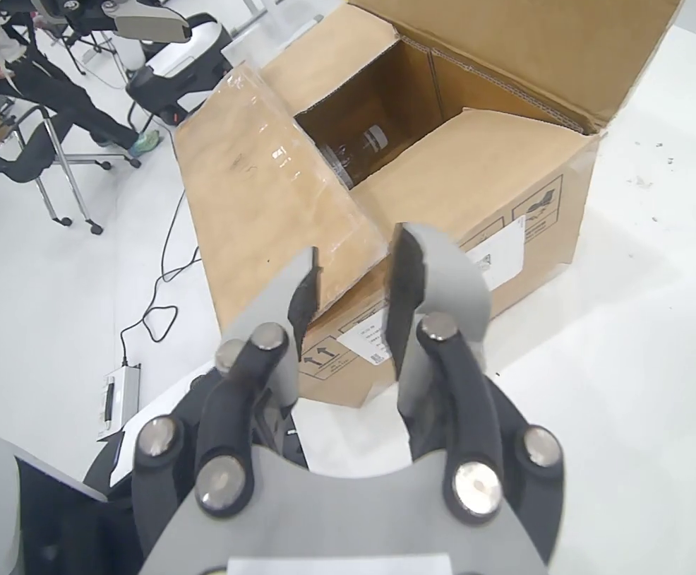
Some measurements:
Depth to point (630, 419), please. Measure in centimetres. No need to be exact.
23 centimetres
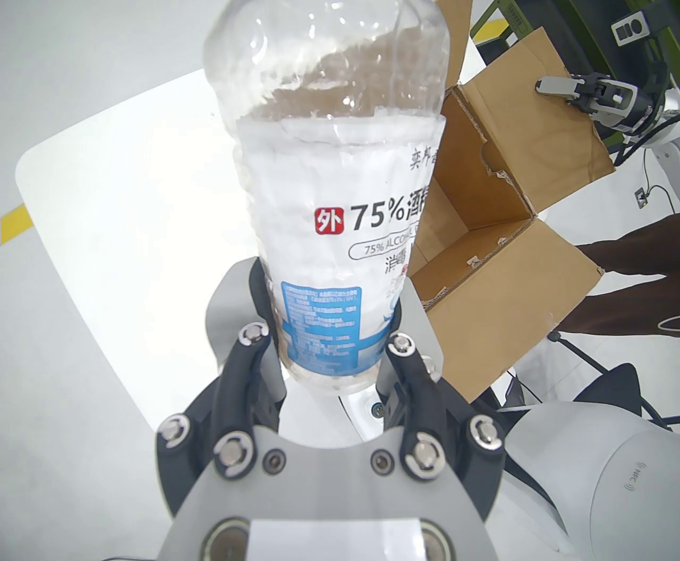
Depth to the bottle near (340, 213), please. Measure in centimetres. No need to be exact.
7 centimetres
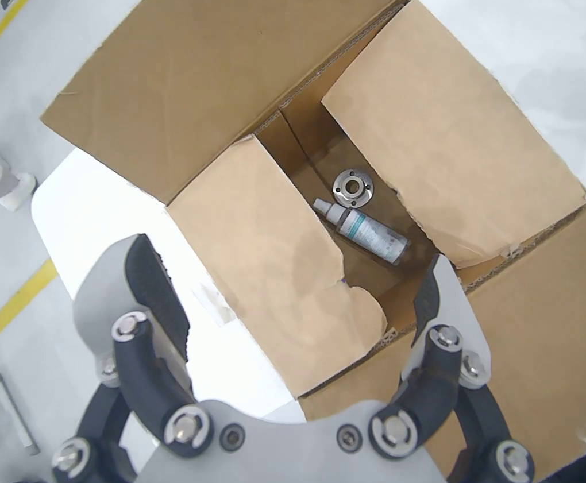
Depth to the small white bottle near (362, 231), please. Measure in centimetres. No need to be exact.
36 centimetres
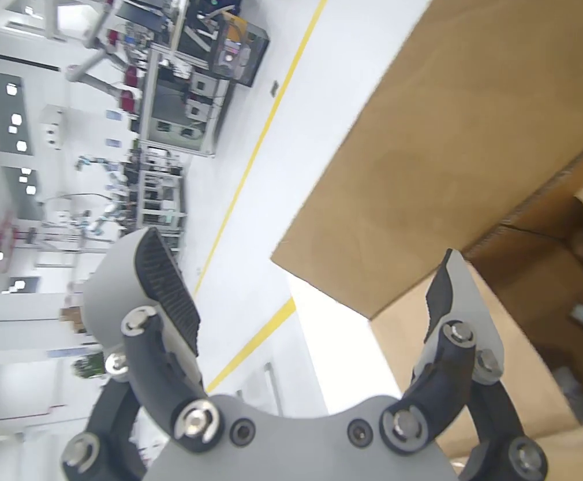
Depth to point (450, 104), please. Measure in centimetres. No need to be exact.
15 centimetres
